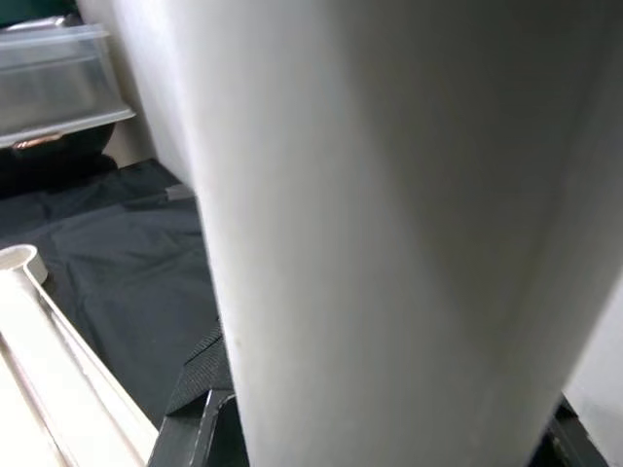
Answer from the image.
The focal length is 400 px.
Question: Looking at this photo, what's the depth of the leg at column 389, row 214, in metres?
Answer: 0.043 metres.

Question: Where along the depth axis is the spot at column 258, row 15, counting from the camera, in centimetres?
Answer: 3.6 centimetres.

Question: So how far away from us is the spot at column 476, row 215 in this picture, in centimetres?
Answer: 4.3 centimetres.

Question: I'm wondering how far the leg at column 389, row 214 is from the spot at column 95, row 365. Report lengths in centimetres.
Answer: 34.1 centimetres.

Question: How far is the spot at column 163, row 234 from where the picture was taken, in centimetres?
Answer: 51.0 centimetres.

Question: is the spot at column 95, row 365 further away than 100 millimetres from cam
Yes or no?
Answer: Yes.

